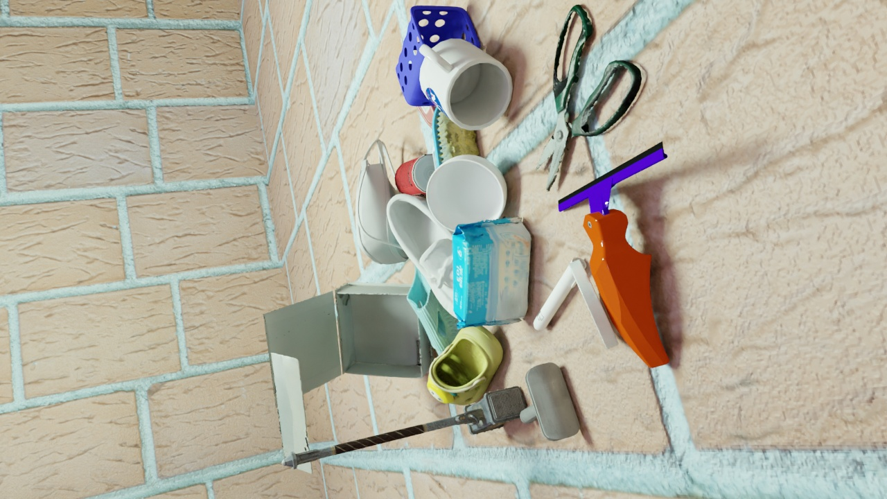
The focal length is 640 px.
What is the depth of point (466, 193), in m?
0.819
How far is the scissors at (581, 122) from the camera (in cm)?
66.1
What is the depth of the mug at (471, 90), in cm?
80.4
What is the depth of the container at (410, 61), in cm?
89.9
